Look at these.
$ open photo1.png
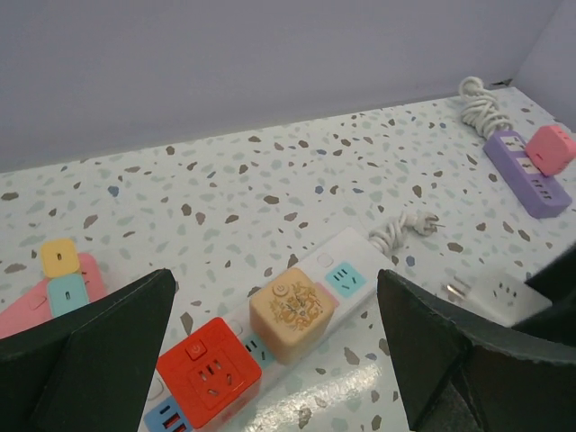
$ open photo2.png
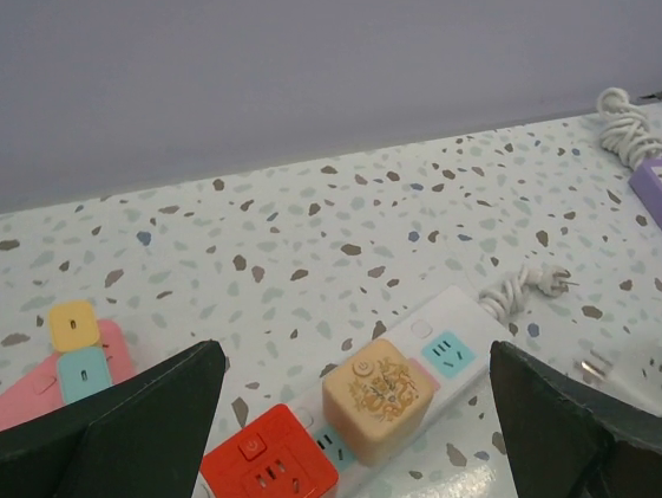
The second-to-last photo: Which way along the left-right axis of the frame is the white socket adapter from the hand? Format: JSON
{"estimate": "right"}
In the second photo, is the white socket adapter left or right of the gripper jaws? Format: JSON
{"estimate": "right"}
